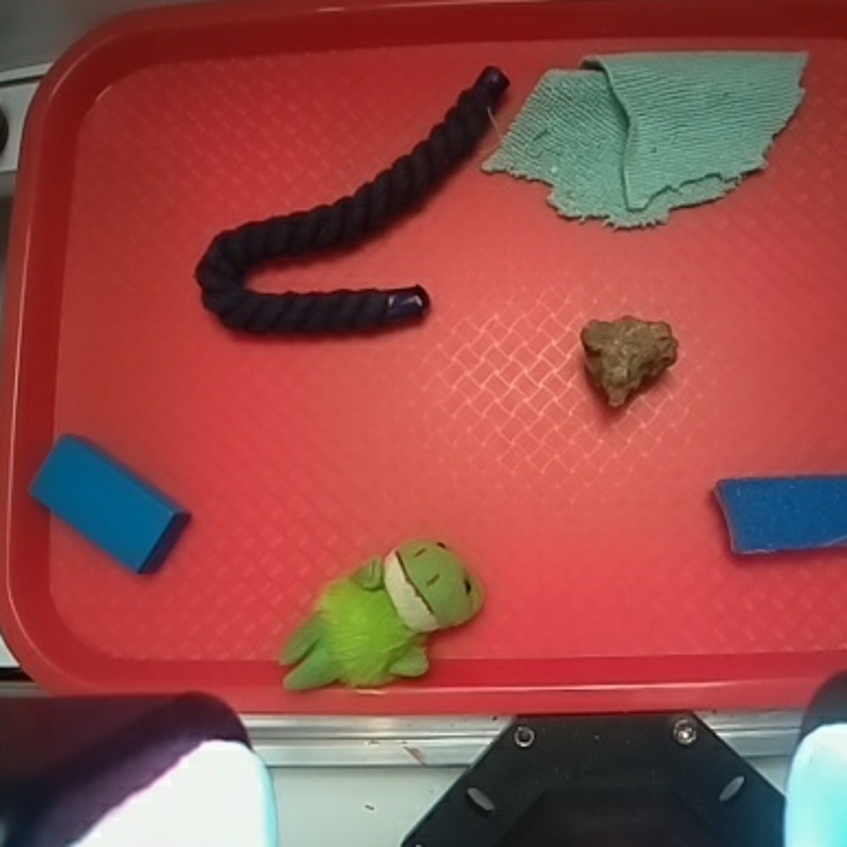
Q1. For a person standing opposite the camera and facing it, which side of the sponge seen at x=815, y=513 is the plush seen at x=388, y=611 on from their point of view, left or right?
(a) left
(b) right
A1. b

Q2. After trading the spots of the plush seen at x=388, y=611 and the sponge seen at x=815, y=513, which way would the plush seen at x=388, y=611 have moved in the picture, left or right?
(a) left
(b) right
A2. b

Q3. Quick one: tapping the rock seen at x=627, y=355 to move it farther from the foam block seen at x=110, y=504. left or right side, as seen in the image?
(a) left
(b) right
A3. a

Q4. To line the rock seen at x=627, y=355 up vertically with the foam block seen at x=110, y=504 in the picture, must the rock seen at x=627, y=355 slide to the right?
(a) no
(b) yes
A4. a

